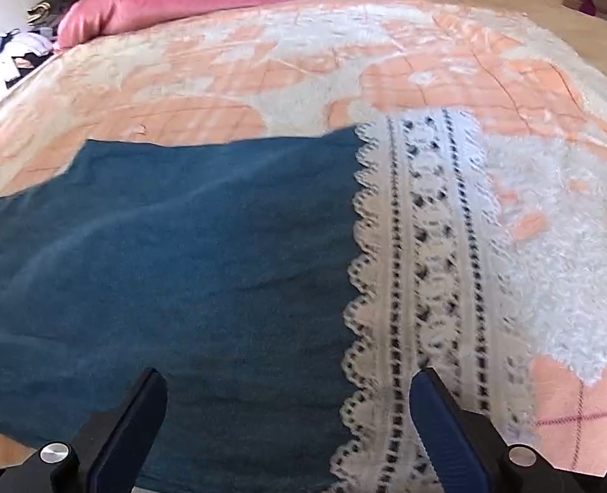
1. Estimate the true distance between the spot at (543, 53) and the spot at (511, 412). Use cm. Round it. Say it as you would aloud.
Forty centimetres
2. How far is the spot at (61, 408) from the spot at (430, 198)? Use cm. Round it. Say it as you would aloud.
Twenty centimetres
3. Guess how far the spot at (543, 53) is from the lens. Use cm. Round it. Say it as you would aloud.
Thirty-three centimetres
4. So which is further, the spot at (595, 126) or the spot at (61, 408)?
The spot at (595, 126)
